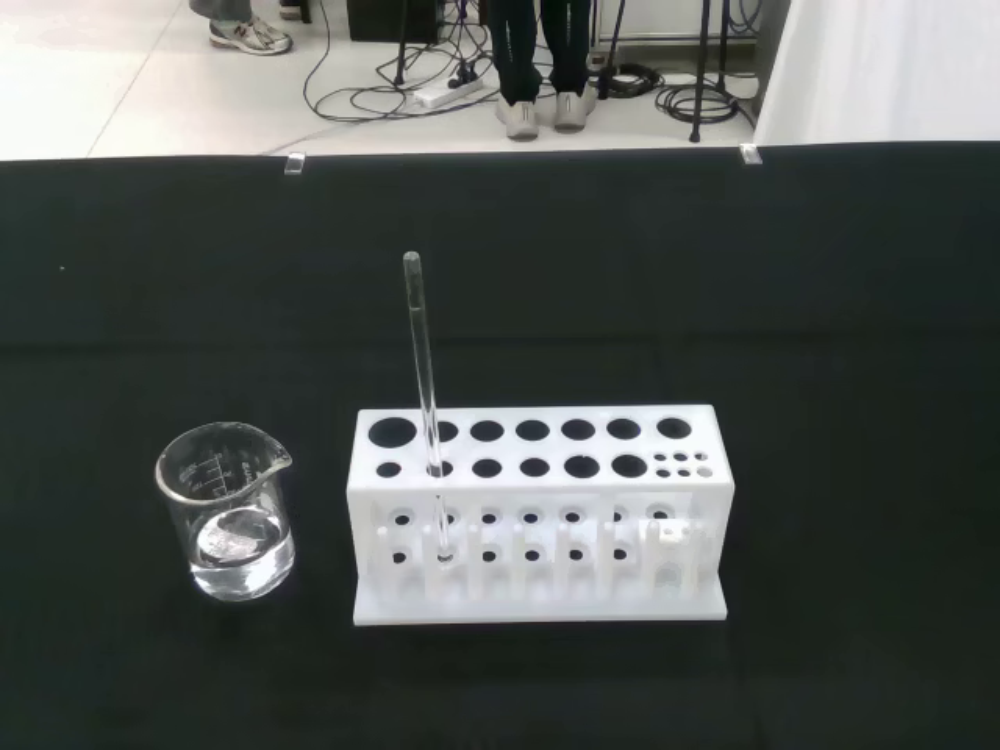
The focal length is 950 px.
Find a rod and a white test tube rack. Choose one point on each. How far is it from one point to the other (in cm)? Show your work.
Rod: pixel (411, 261), depth ≈ 45.3 cm
White test tube rack: pixel (588, 511), depth ≈ 56.8 cm
Gap across the image ≈ 16.5 cm
Depth gap = 56.8 - 45.3 = 11.5 cm
Distance = √(gap across the image² + depth gap²) = √(16.5² + 11.5²) = 20.1 cm
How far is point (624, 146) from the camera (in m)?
2.731
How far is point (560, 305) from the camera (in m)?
0.847
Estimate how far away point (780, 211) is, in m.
0.968
